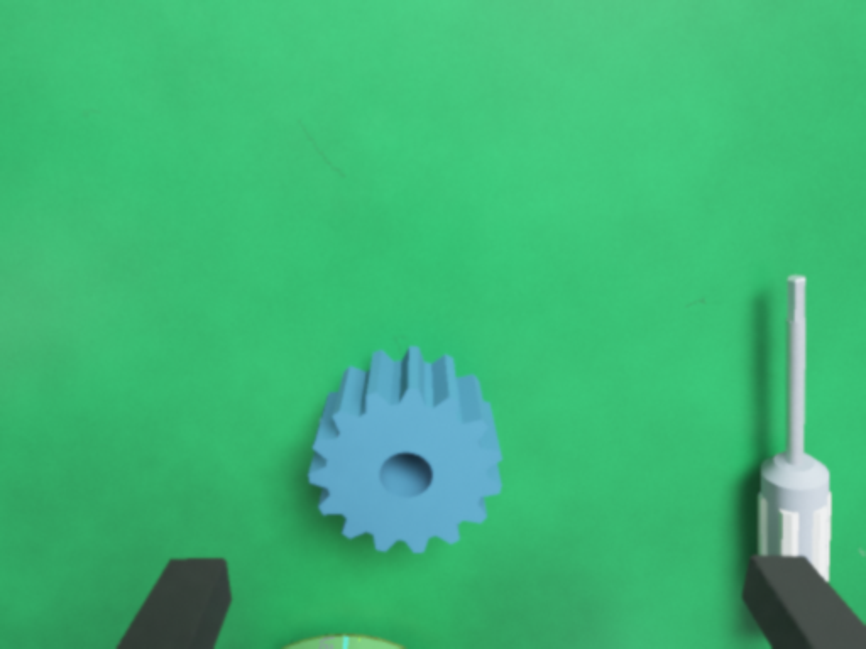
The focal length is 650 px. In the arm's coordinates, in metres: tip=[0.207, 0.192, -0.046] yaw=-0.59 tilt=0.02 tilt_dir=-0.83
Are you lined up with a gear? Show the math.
Gear: at (406, 425)
Going straight down, the gripper lands at: (471, 459)
Gap right in the picture ≈ -0.014 m
Gap up in the picture ≈ 0.009 m
Picture right, in the arm's axes = (cos(yaw), sin(yaw)) = (cos(-0.59), sin(-0.59)) = (0.831, -0.556)
Picture up, in the arm's axes = (-sin(yaw), cos(yaw)) = (0.556, 0.831)
Move = gap right × picture right + gap up × picture up = -0.014 × (0.831, -0.556) + 0.009 × (0.556, 0.831) = (-0.007, 0.015) m
New position = tip + move = (0.207, 0.192) + (-0.007, 0.015) = (0.200, 0.207) m
Length of the move = √((-0.007)² + 0.015²) = 0.017 m
Lined up (within 0.02 m)? 0.017 < 0.02, so yes
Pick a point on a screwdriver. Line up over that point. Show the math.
Screwdriver: at (792, 472)
Going straight down, the gripper lands at: (471, 459)
Gap right in the picture ≈ 0.079 m
Gap up in the picture ≈ -0.011 m
Picture right, in the arm's axes = (cos(yaw), sin(yaw)) = (cos(-0.59), sin(-0.59)) = (0.831, -0.556)
Picture up, in the arm's axes = (-sin(yaw), cos(yaw)) = (0.556, 0.831)
Move = gap right × picture right + gap up × picture up = 0.079 × (0.831, -0.556) + (-0.011) × (0.556, 0.831) = (0.060, -0.053) m
New position = tip + move = (0.207, 0.192) + (0.060, -0.053) = (0.267, 0.139) m
Length of the move = √(0.060² + (-0.053)²) = 0.080 m
Lined up to begin with (within 0.02 m)? 0.080 ≥ 0.02, so no
